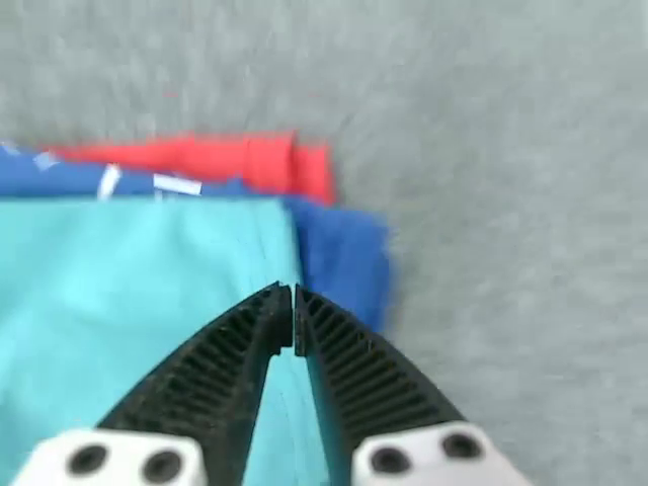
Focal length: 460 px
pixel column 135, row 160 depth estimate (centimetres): 23.0
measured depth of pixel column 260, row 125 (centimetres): 24.8
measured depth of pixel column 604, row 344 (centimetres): 27.2
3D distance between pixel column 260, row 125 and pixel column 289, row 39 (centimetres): 5.2
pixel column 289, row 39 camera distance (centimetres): 25.7
